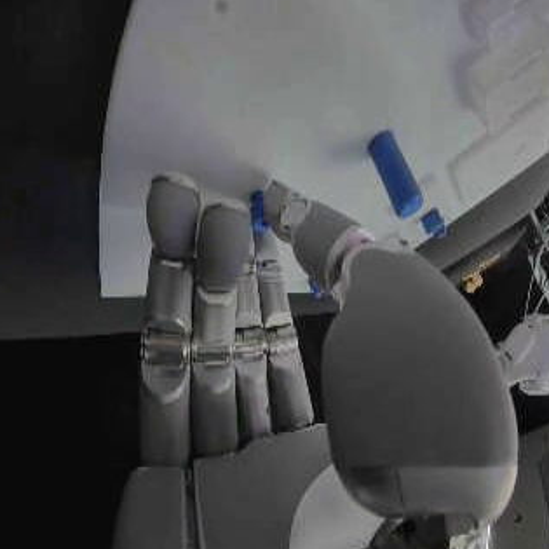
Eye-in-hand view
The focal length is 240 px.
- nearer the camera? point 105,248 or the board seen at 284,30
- The board seen at 284,30
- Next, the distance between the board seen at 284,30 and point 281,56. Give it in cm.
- Approx. 0.9 cm
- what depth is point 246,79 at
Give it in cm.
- Approx. 8.1 cm
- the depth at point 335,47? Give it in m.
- Approx. 0.077 m
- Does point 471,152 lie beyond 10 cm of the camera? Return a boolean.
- True
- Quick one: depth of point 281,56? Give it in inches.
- Approx. 3.0 in
